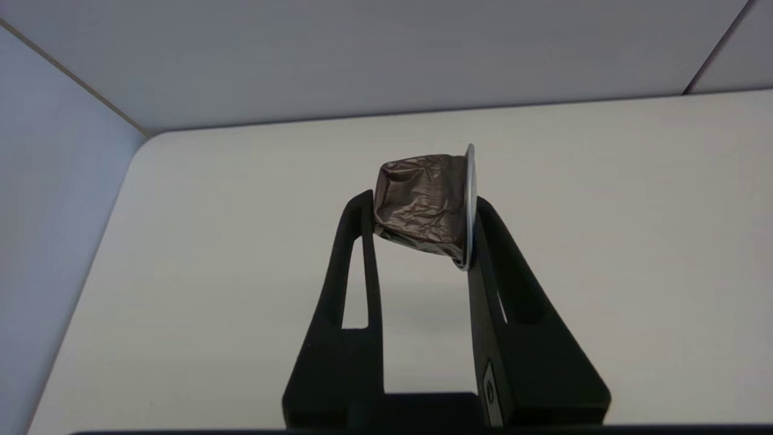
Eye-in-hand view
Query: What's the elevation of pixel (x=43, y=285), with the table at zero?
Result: 27 mm
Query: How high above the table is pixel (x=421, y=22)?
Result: 78 mm
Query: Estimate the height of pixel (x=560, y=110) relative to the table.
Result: 0 mm
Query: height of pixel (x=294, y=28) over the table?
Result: 84 mm
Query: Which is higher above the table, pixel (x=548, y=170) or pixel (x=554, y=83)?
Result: Pixel (x=554, y=83)
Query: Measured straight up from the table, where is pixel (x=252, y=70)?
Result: 57 mm
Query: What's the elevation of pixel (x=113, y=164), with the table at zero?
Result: 16 mm
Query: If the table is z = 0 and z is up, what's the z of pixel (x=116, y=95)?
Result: 49 mm
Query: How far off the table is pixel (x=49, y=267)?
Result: 28 mm
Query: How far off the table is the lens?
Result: 230 mm
